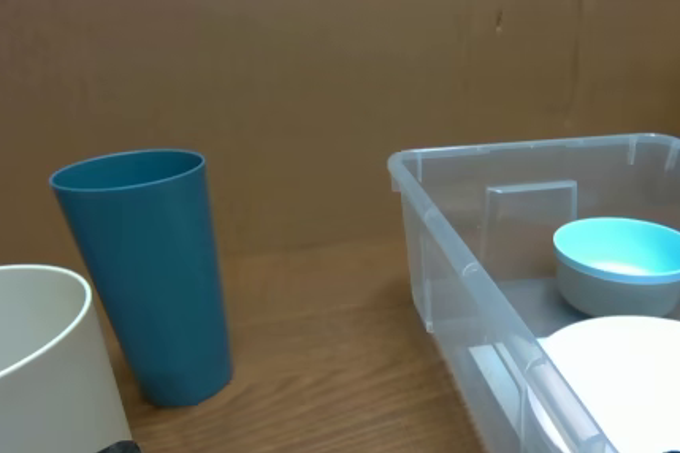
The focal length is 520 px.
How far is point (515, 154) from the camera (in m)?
0.460
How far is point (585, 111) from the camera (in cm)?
63.4
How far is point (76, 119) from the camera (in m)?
0.505
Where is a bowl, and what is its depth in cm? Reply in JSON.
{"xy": [639, 254], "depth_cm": 45.3}
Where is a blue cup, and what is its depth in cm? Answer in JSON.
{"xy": [132, 195], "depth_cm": 29.0}
